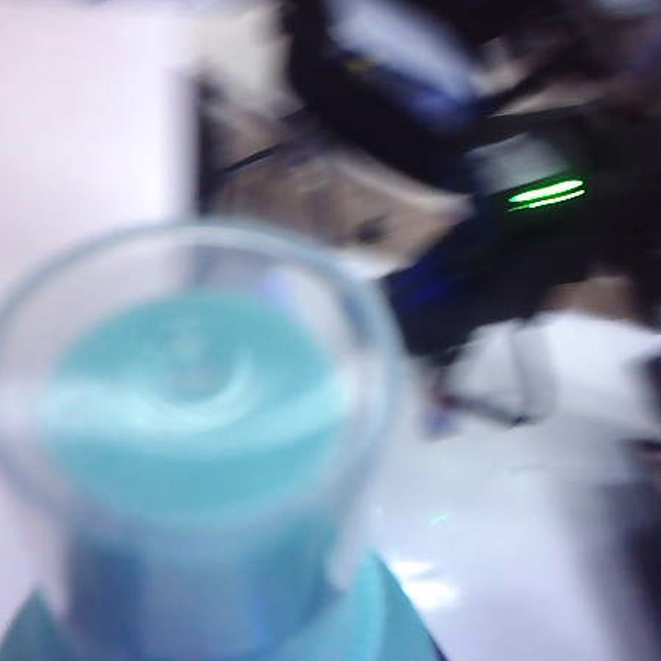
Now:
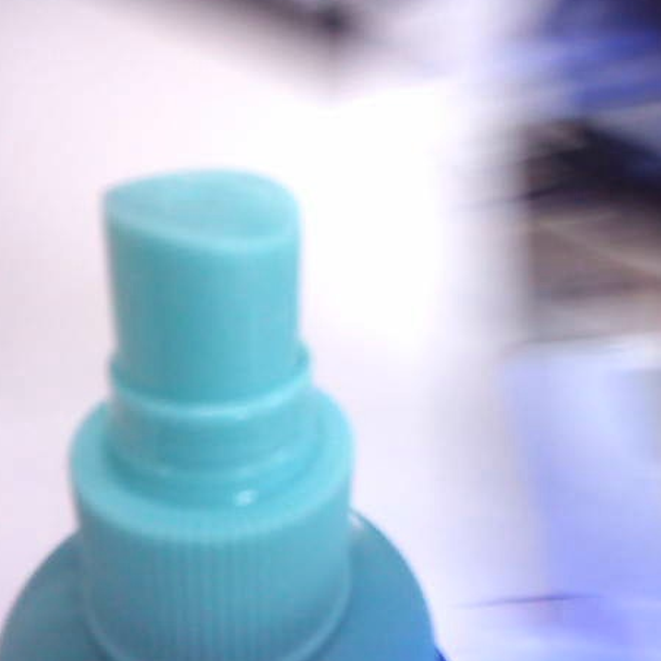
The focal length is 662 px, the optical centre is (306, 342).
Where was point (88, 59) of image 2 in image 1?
out of view
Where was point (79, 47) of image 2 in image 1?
out of view
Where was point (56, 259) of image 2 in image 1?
out of view
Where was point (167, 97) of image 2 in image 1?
out of view
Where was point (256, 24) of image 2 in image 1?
out of view
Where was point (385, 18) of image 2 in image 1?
out of view
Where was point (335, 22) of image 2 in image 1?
out of view
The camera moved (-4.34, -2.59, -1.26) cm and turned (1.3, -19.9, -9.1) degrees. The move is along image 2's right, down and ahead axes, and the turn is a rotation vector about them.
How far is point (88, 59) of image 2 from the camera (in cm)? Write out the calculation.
Same point in image 1: out of view, so can't triangulate
Estimated depth ≈ 32.2 cm
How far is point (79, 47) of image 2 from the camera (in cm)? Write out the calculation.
Same point in image 1: out of view, so can't triangulate
Estimated depth ≈ 32.3 cm
